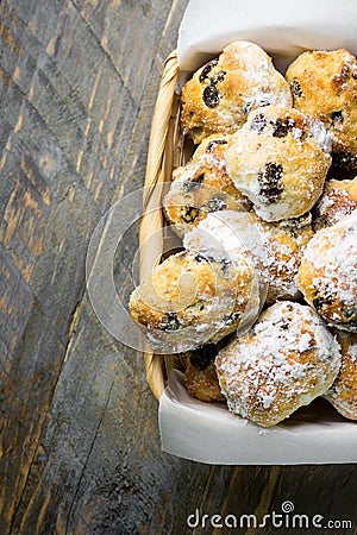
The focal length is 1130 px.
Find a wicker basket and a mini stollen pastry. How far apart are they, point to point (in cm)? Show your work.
Wicker basket: at (151, 200), depth ≈ 58.6 cm
Mini stollen pastry: at (258, 245), depth ≈ 55.9 cm
Difference across the image ≈ 5.9 cm
Depth difference = 58.6 - 55.9 = 2.7 cm
Total distance = √(difference across the image² + depth difference²) = √(5.9² + 2.7²) = 6.5 cm
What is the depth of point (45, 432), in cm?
70.2
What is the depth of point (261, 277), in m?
0.558
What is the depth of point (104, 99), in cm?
70.3
